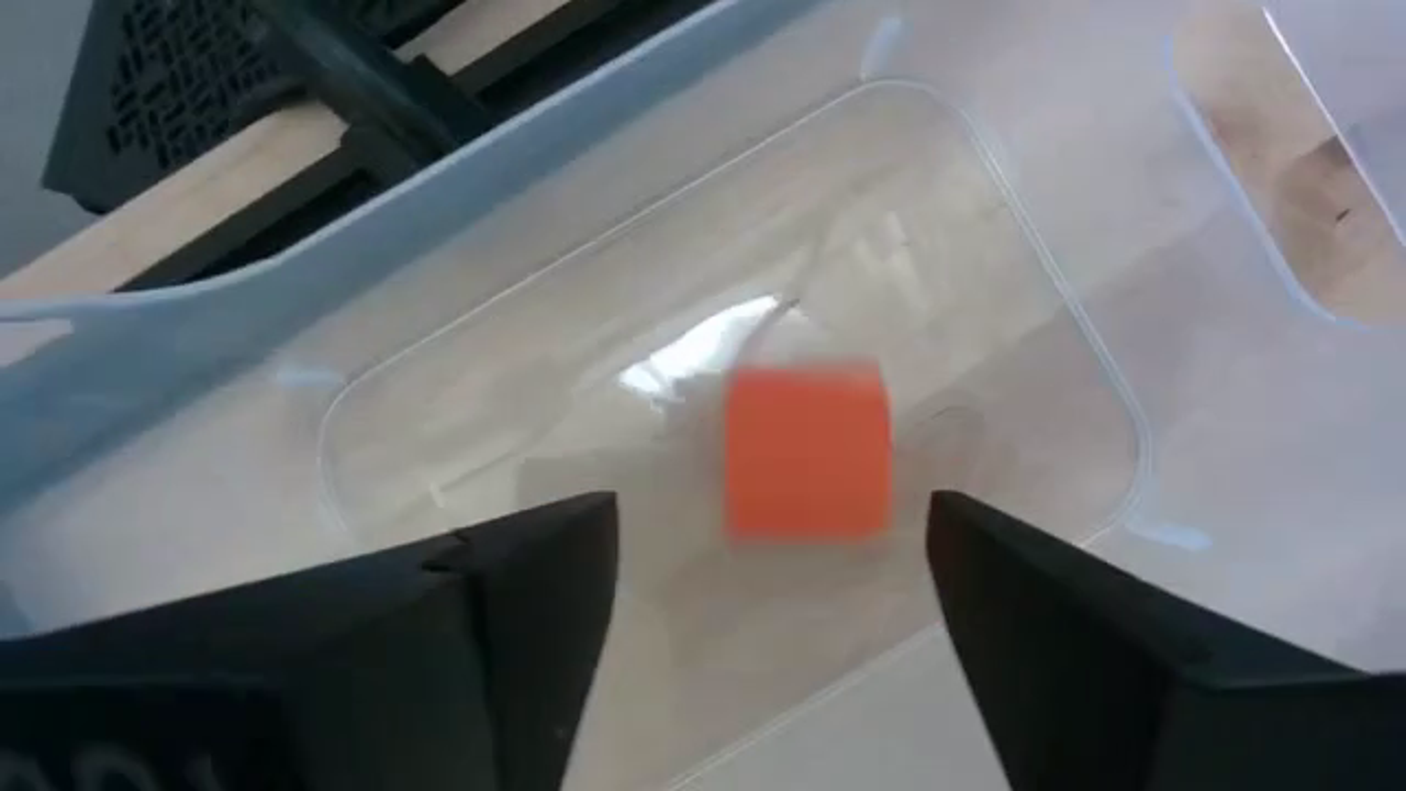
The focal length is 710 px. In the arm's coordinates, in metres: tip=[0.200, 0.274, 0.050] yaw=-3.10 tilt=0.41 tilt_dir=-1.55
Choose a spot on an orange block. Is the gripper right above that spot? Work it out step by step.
Orange block: pixel (807, 449)
Spot straight below the gripper: (757, 504)
Offset right in the picture ≈ 0.011 m
Offset up in the picture ≈ 0.012 m
Picture right, in the arm's axes = (cos(yaw), sin(yaw)) = (cos(-3.10), sin(-3.10)) = (-0.999, -0.042)
Picture up, in the arm's axes = (-sin(yaw), cos(yaw)) = (0.042, -0.999)
Move = offset right × picture right + offset up × picture up = 0.011 × (-0.999, -0.042) + 0.012 × (0.042, -0.999) = (-0.010, -0.012) m
New position = tip + move = (0.200, 0.274) + (-0.010, -0.012) = (0.190, 0.262) m
Distance to move = √((-0.010)² + (-0.012)²) = 0.016 m
Lined up (within 0.02 m)? 0.016 < 0.02, so yes
